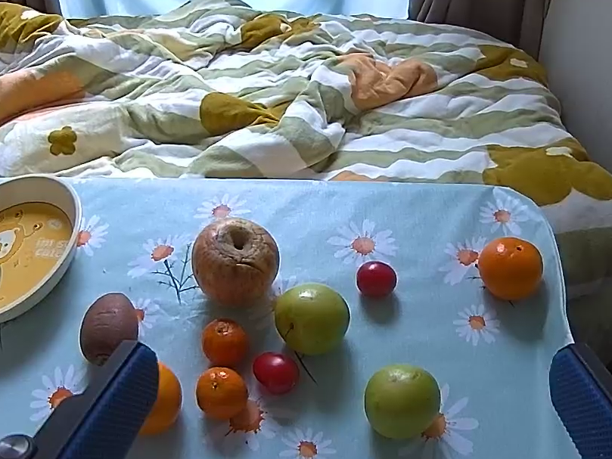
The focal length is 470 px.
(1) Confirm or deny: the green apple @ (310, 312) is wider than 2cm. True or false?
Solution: true
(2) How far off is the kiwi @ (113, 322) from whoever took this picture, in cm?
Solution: 31.5cm
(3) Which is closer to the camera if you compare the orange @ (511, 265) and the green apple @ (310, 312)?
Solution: the green apple
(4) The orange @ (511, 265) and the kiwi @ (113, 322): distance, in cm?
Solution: 32.2cm
